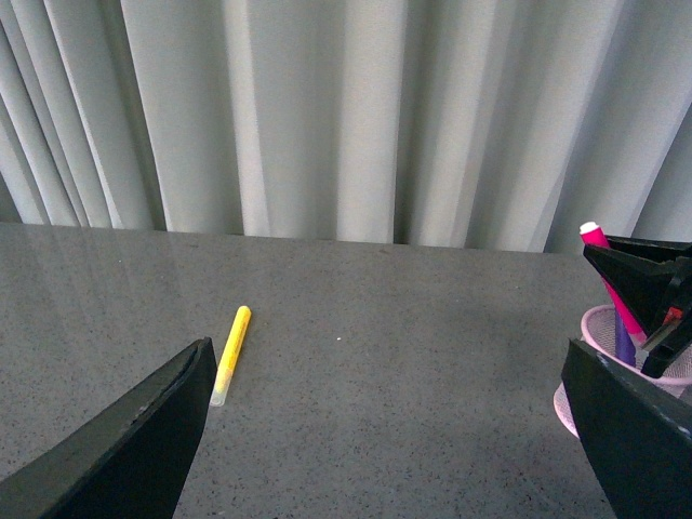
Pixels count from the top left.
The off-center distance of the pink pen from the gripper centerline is 7 in to the right.
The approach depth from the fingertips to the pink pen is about 8 in.
